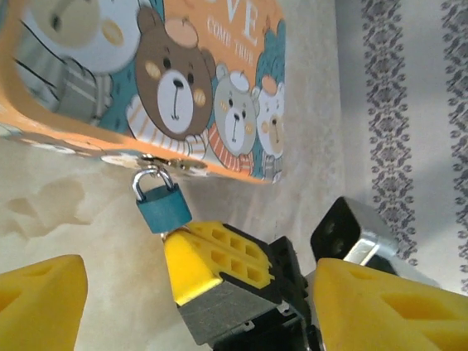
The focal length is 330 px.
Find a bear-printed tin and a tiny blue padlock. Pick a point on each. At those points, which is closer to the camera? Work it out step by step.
Bear-printed tin: pixel (130, 60), depth ≈ 11.8 cm
Tiny blue padlock: pixel (163, 206), depth ≈ 17.6 cm
Depths: 11.8 < 17.6
Closer: bear-printed tin
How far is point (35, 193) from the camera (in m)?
0.160
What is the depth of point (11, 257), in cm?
14.9
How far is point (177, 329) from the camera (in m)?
0.235
